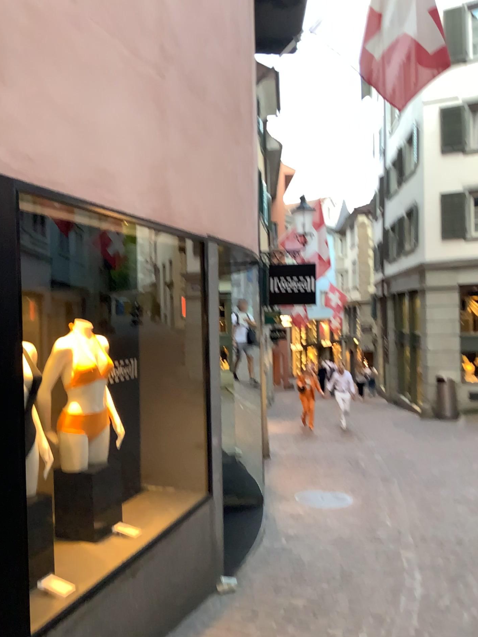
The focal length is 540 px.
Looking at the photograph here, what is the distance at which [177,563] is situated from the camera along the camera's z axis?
3314 millimetres

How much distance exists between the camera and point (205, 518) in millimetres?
3712

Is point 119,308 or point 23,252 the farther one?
point 119,308

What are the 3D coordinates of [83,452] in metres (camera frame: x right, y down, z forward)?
(-0.90, 0.78, 3.15)

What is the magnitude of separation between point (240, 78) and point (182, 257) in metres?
1.80

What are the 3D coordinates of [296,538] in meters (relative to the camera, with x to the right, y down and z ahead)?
(0.50, 1.92, 4.71)

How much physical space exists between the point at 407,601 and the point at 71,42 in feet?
12.4

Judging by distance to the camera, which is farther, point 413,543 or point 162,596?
point 413,543

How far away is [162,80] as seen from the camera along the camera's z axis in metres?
3.24

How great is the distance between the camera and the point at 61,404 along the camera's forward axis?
3.45m

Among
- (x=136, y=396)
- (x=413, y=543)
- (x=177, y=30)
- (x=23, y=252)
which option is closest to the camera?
(x=23, y=252)

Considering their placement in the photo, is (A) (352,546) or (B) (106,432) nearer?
(B) (106,432)

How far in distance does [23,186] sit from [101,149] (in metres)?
0.62

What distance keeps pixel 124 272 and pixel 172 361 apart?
726mm

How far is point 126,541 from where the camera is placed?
2.90 m

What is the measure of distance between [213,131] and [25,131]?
206 centimetres

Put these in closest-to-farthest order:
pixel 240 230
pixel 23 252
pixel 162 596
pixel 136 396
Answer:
pixel 23 252 < pixel 162 596 < pixel 136 396 < pixel 240 230

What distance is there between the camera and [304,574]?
3958mm

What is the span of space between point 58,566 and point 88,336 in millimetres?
1211

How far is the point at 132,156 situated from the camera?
2.89 metres

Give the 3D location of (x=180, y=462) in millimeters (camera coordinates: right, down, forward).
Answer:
(-418, 1024, 3831)

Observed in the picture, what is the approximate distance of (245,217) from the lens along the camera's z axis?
445 centimetres

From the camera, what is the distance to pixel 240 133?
4488 mm
